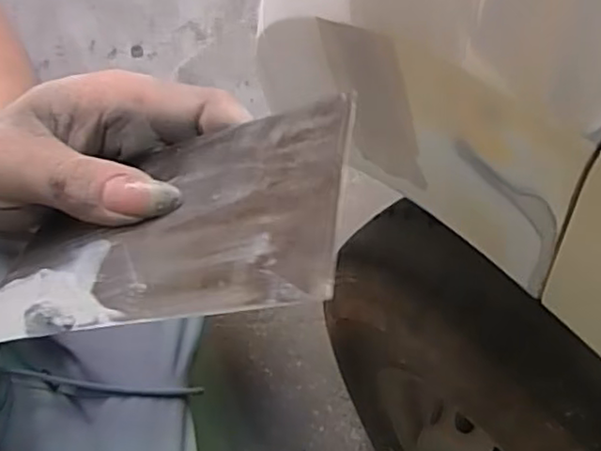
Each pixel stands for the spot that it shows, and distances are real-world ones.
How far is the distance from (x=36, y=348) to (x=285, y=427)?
0.382 m

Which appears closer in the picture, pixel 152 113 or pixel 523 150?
pixel 523 150

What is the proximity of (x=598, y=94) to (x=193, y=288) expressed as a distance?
0.117 m

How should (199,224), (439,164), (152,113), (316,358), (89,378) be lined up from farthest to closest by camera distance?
(316,358) > (89,378) > (439,164) > (152,113) > (199,224)

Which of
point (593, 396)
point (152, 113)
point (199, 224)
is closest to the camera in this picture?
point (199, 224)

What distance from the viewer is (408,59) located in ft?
0.770

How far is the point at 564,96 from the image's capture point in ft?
0.561

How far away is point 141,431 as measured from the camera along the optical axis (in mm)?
537

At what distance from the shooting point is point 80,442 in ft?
1.728

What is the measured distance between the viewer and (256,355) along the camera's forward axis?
0.859 meters

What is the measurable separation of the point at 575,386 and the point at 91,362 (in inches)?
15.19

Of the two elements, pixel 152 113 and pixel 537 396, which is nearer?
pixel 152 113

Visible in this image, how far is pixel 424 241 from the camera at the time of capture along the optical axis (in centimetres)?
43.9

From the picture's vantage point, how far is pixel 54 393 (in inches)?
21.79

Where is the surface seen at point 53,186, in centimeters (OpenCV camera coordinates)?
(-8.4, -1.3, 21.6)

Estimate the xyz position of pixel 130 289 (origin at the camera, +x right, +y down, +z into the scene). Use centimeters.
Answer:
(-5.2, 2.0, 19.6)

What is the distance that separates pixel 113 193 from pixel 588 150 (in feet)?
0.473

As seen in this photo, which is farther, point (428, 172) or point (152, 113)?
point (428, 172)

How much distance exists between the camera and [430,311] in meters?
0.408

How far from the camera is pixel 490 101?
0.197m

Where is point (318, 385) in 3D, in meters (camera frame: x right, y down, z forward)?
(0.024, 0.212, 0.856)

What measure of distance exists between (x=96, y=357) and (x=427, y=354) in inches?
11.40

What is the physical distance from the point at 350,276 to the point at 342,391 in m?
0.388
